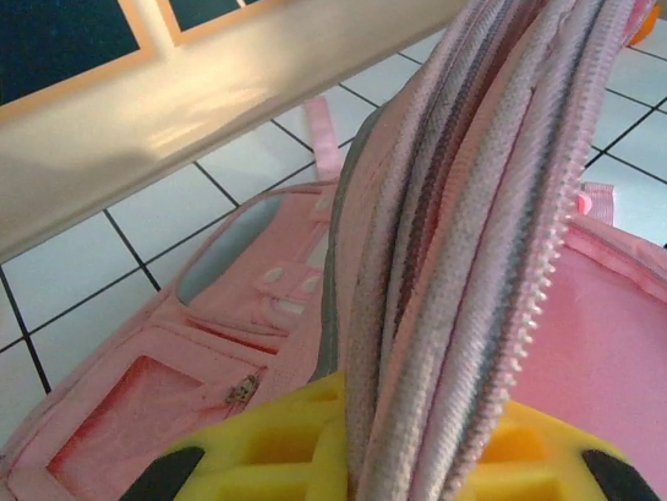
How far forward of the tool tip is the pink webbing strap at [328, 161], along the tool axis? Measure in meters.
Around 0.405 m to go.
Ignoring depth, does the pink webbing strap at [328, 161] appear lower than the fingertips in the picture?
No.
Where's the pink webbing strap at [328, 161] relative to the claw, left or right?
Left, judging by the image.
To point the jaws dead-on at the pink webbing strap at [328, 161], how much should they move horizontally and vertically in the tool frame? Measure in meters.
Go 0.054 m left and 0.093 m down.
